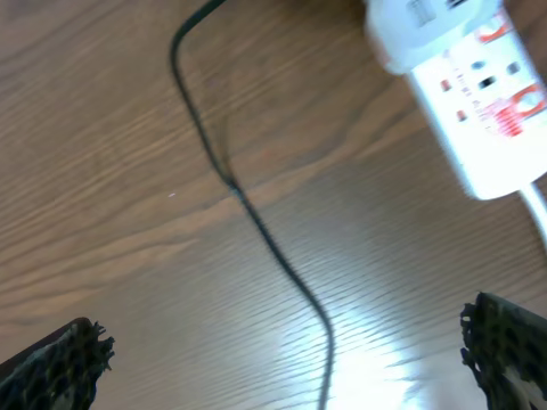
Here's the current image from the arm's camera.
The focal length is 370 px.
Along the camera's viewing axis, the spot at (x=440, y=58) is 234 mm out.
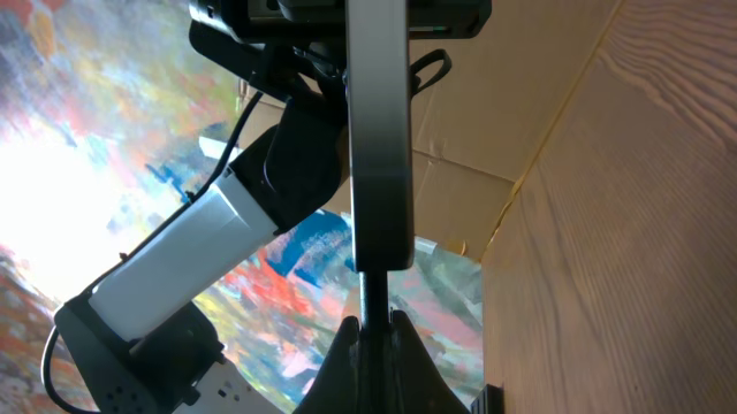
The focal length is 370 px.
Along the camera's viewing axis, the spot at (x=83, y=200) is 1087 mm out.
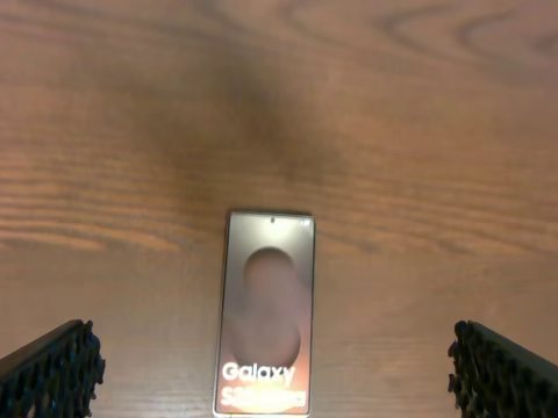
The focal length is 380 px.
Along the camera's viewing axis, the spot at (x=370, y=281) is 343 mm out.
